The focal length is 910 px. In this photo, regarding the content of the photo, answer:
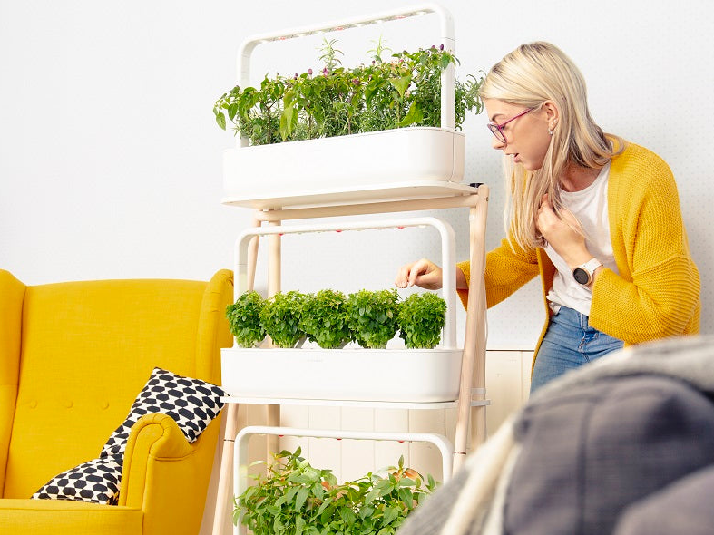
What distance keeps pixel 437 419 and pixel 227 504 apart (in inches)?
23.8

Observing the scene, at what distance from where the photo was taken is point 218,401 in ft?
8.00

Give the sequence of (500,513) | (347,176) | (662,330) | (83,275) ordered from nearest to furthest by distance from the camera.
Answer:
(500,513) < (662,330) < (347,176) < (83,275)

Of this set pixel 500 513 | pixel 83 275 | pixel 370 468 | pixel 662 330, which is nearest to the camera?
pixel 500 513

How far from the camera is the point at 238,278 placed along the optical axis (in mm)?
2354

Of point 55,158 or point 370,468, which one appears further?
point 55,158

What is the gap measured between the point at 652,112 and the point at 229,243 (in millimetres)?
1325

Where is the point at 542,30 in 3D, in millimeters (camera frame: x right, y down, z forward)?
(491, -629, 2414)

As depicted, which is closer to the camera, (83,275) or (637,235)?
(637,235)

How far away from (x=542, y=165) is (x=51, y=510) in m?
1.35

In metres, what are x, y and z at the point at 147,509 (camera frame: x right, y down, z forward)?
(-0.50, 0.57, 2.15)

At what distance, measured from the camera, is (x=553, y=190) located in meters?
1.95

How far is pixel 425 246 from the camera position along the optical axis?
8.36 feet

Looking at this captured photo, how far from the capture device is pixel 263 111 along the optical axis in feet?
7.51

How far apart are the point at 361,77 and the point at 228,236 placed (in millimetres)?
900

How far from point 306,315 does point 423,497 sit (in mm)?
506

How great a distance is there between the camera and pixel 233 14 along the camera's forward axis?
2903 millimetres

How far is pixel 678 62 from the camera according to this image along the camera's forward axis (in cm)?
224

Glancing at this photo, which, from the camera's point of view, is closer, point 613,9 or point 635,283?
point 635,283

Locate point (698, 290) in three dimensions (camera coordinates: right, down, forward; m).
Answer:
(0.69, 0.05, 1.84)

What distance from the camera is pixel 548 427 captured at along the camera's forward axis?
0.52 meters

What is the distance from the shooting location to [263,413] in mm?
2649

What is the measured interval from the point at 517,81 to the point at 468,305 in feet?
1.70
